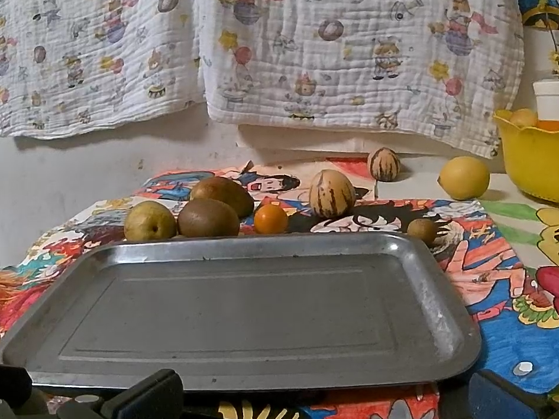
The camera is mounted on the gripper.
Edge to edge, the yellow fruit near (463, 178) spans 58 millimetres.
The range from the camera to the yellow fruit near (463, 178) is 512 millimetres.
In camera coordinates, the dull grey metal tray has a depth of 305 millimetres.
